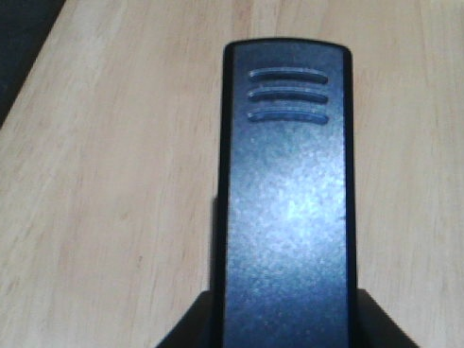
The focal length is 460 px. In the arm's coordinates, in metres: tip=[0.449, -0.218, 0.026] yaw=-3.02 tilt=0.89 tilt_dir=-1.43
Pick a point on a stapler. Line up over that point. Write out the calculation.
Stapler: at (287, 188)
Where the gripper would land: (283, 325)
Gap right in the image ≈ -0.001 m
Gap up in the image ≈ 0.020 m
Image right, in the arm's axes = (cos(yaw), sin(yaw)) = (cos(-3.02), sin(-3.02)) = (-0.993, -0.121)
Image up, in the arm's axes = (-sin(yaw), cos(yaw)) = (0.121, -0.993)
Move = gap right × image right + gap up × image up = -0.001 × (-0.993, -0.121) + 0.020 × (0.121, -0.993) = (0.003, -0.020) m
New position = tip + move = (0.449, -0.218) + (0.003, -0.020) = (0.452, -0.238) m
Distance to move = √(0.003² + (-0.020)²) = 0.02022 m
Lined up to begin with (within 0.02 m)? 0.02022 ≥ 0.02, so no
